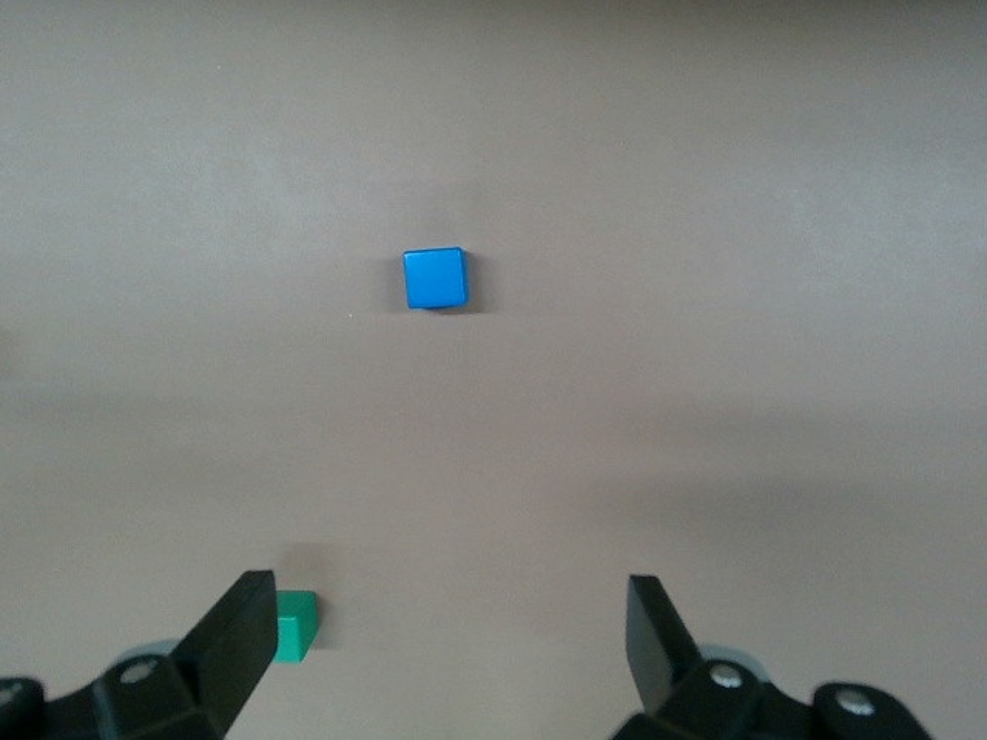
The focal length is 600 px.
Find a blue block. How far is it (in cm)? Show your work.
Pixel: (437, 281)
Edges: (407, 280), (467, 276)
Apparent size = sqrt((467 - 407)^2 + (280 - 276)^2) = 60 px
True size: about 5.1 cm
Distance = focal length * true size / apparent size = 600 * 5.1 / 60 = 51.0 cm
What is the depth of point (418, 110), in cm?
53.4
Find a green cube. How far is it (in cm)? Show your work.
Pixel: (296, 605)
Edges: (295, 662), (297, 593)
Apparent size = sqrt((297 - 295)^2 + (662 - 593)^2) = 69 px
True size: about 6.4 cm
Distance = focal length * true size / apparent size = 600 * 6.4 / 69 = 55.7 cm
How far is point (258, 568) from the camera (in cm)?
61.3
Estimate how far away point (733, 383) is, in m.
0.570
